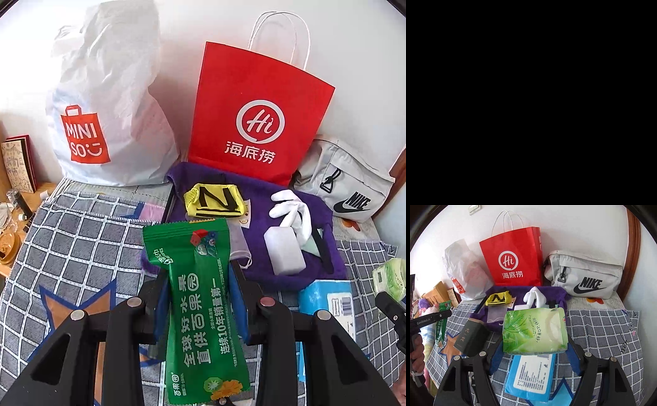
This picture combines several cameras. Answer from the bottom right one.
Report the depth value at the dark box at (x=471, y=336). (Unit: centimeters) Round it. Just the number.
22

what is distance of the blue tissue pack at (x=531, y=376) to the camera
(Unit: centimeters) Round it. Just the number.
15

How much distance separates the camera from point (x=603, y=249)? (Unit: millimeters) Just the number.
305

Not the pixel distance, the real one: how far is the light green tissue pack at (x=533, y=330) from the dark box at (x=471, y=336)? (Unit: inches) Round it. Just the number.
9

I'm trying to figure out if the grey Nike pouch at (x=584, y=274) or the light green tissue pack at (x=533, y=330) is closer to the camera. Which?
light green tissue pack

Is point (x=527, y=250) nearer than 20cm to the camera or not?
nope

